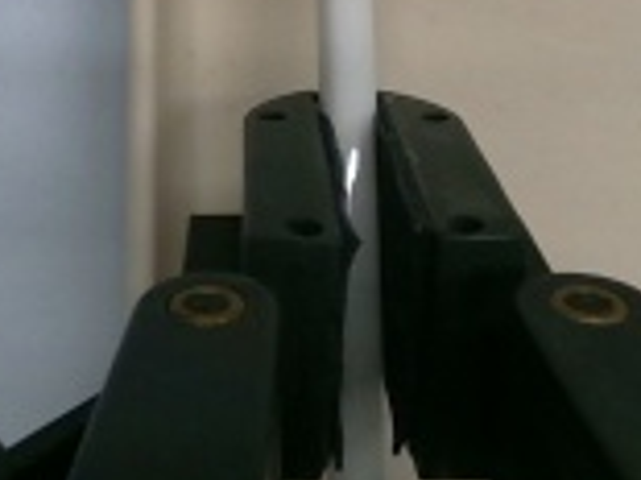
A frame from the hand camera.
> need distance the spot at (237, 138) to the spot at (519, 382)
(Unit: millimetres) Leave out the unit.
55
> i need the depth for the spot at (237, 138)
(Unit: millimetres) Leave out the unit.
117
> Is the spot at (527, 283) in excess of 100 mm from the lens?
No.
